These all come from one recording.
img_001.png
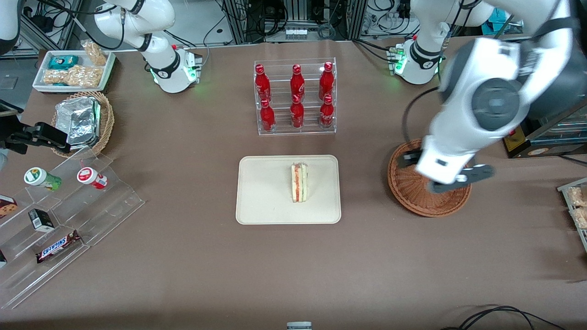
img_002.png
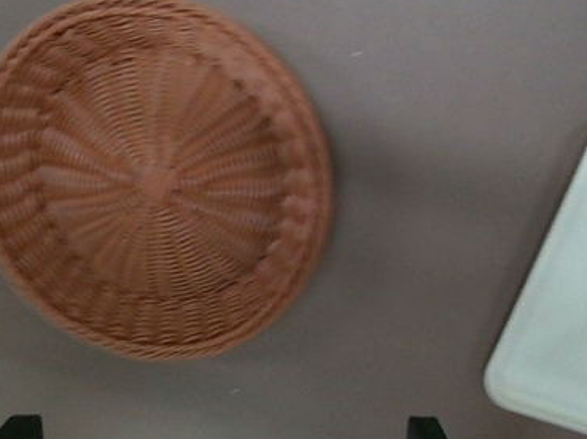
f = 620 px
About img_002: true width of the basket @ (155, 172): 28.9 centimeters
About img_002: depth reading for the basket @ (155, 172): 52.0 centimeters
